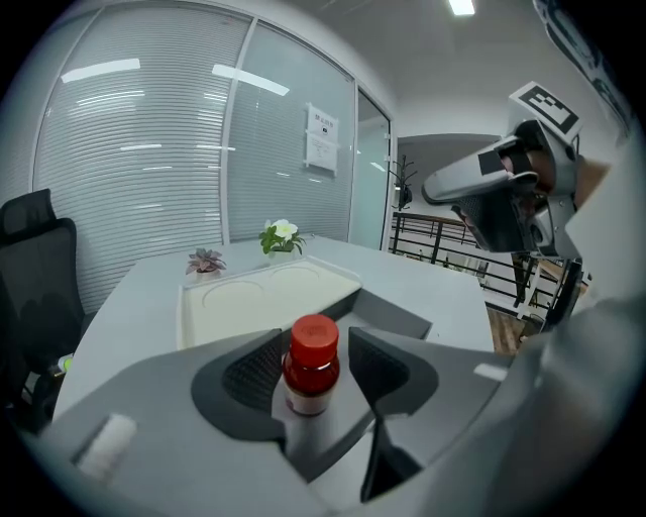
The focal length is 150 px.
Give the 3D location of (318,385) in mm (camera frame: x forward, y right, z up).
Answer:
(78, -1, -80)

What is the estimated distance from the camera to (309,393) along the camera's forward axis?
78 mm

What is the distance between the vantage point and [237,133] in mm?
611

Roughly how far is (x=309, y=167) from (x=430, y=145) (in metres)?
2.443

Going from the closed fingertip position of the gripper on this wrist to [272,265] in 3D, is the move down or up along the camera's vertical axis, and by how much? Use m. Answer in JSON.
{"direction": "up", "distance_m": 0.030}

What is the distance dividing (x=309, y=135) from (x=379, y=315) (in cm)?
116.3

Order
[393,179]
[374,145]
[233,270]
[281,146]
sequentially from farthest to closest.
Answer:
[393,179]
[374,145]
[281,146]
[233,270]

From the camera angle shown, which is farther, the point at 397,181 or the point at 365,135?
the point at 397,181

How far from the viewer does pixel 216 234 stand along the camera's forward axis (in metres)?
0.686

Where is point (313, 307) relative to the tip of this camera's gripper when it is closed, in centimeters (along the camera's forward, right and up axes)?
(6.3, -1.6, -0.7)

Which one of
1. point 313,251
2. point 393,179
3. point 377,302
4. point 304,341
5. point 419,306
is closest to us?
point 304,341

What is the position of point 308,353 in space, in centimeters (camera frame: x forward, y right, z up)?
(7.4, -0.6, -5.3)

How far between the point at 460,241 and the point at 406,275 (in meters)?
2.222

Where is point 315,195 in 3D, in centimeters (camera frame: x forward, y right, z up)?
(108.5, -3.7, 45.7)

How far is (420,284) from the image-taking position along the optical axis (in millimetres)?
397

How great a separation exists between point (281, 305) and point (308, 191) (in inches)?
39.56

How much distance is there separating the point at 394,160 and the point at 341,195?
4.445ft

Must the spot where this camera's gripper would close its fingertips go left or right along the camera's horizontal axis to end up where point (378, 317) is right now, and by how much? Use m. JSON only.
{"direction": "right", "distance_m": 0.080}

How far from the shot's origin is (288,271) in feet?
0.873

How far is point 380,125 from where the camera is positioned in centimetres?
155.0

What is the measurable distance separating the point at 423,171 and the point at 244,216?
9.176ft

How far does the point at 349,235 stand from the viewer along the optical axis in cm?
149.5

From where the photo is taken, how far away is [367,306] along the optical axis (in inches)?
8.89

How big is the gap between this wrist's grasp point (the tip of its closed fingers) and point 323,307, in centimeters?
6.3

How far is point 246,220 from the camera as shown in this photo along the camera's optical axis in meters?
0.792

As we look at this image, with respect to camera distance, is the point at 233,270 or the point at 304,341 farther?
the point at 233,270

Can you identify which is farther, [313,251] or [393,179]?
[393,179]
